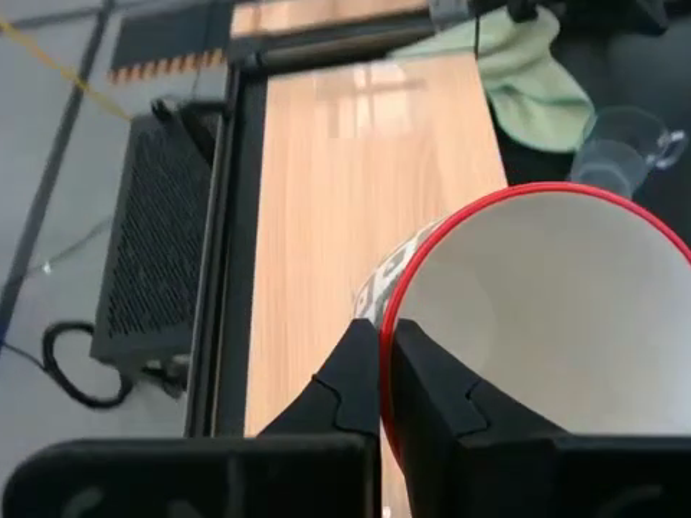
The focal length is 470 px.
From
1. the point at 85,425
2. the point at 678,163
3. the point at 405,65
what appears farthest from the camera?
the point at 85,425

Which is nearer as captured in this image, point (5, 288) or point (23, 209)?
point (5, 288)

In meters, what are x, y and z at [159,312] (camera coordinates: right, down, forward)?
(-0.336, 0.097, 0.833)

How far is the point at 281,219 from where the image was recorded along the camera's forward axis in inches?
14.89

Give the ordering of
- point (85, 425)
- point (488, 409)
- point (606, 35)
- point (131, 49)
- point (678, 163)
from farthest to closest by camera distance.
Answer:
1. point (131, 49)
2. point (85, 425)
3. point (606, 35)
4. point (678, 163)
5. point (488, 409)

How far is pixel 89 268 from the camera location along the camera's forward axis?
5.384ft

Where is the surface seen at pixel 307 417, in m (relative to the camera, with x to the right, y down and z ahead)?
(-0.005, 0.021, 0.062)

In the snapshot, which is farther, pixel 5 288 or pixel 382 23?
pixel 5 288

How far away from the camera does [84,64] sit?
2.255 meters

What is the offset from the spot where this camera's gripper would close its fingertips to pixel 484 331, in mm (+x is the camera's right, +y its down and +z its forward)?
(34, 2, 34)

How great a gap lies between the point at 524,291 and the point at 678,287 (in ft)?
0.124

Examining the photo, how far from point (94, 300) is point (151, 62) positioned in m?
1.212

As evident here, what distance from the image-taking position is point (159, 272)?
2.862 ft

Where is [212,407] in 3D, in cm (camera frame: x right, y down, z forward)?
(-13.0, 14.5, 45.0)

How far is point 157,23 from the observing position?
230.3 cm

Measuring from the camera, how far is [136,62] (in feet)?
7.173

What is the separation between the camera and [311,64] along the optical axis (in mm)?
667

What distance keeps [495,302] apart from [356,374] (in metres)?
0.079

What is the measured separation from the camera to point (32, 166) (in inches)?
77.37

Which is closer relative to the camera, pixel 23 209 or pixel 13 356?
pixel 13 356

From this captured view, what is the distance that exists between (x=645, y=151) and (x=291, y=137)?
355 millimetres

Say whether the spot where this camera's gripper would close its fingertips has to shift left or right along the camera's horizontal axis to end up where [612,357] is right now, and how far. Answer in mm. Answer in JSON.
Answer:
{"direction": "right", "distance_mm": 66}

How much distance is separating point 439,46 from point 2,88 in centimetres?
254.7

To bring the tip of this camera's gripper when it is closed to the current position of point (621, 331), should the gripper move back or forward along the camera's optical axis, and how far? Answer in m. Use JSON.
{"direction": "forward", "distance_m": 0.020}

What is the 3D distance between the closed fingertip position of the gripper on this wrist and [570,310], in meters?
0.063

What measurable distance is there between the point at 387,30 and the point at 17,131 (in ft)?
6.980

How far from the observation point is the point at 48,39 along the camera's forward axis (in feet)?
7.926
